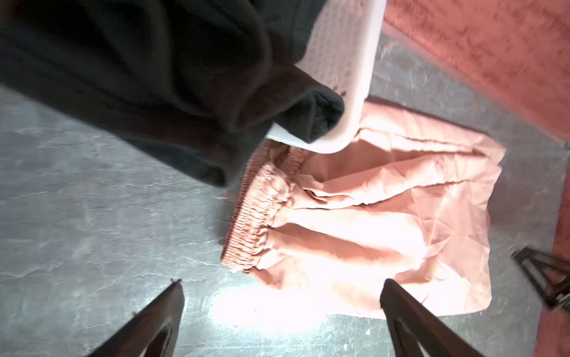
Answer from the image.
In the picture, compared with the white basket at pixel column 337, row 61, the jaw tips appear lower.
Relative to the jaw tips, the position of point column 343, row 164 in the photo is higher.
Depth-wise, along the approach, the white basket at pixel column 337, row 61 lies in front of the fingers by 188 mm.
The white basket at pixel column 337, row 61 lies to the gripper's right.
